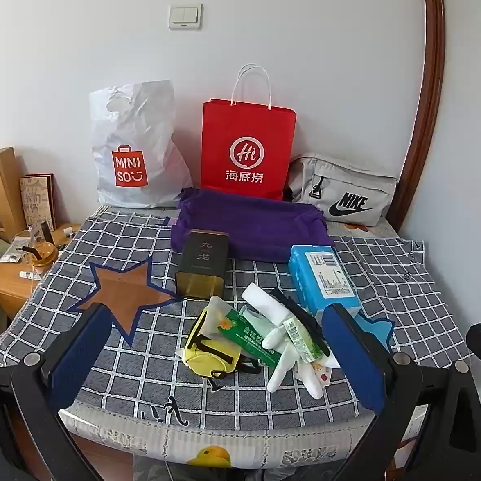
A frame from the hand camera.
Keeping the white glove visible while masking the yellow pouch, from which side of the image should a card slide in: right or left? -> left
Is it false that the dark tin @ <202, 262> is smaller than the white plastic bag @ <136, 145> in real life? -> no
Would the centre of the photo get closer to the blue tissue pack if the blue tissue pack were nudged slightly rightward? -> no
